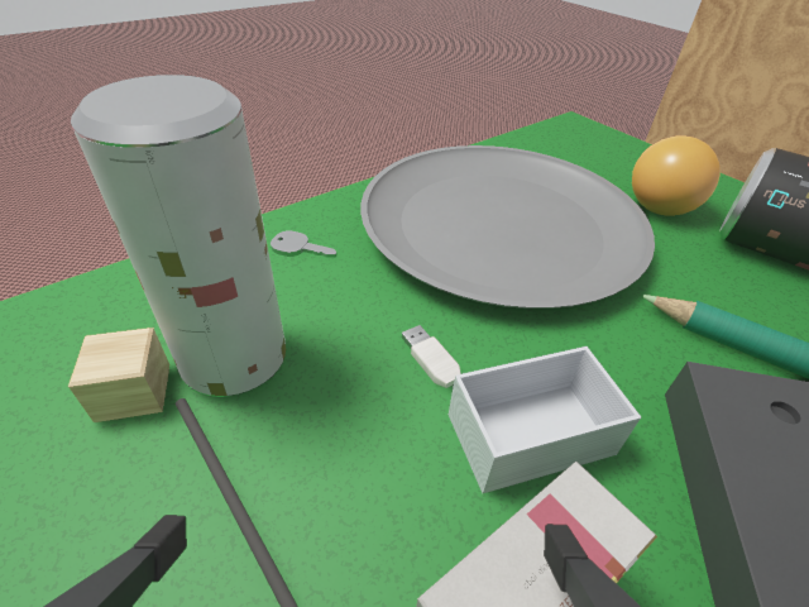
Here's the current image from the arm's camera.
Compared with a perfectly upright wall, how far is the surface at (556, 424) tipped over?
90 degrees
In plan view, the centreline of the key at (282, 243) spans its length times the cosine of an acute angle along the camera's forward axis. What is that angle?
74 degrees
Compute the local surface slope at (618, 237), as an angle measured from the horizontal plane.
21 degrees
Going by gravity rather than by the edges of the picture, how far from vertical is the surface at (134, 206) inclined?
0 degrees
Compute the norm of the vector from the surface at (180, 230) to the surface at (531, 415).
7 inches
